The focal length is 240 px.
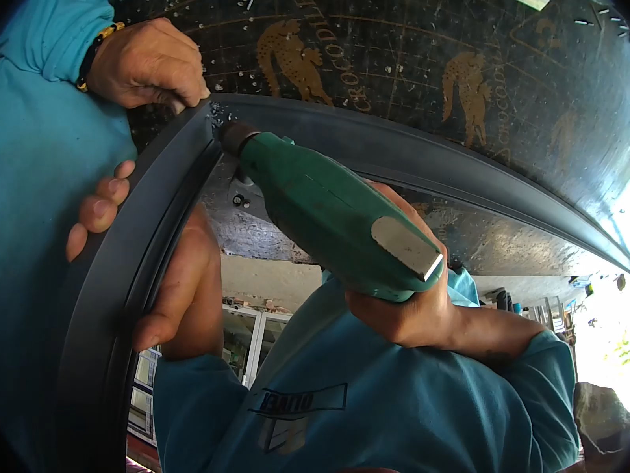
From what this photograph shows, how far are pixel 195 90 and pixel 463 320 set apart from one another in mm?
298

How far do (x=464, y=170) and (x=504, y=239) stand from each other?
212mm

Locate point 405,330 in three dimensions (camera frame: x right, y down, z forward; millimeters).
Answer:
(61, 64, 148)

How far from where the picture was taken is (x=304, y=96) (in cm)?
19.6

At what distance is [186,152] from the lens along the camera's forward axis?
177 mm

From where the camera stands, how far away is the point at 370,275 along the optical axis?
0.407ft

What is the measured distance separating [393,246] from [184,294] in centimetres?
12.8

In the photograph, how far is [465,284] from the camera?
1.305ft

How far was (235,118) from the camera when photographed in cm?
20.0

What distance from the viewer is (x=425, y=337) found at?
0.16 metres

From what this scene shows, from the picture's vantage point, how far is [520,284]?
204.4cm

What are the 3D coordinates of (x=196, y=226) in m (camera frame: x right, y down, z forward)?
(-0.091, -0.008, 0.171)

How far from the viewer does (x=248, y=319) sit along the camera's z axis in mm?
3491

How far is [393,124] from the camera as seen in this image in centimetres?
20.0

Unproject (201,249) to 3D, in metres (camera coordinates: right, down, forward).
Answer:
(-0.082, 0.010, 0.162)

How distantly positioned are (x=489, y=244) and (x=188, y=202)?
0.44 metres
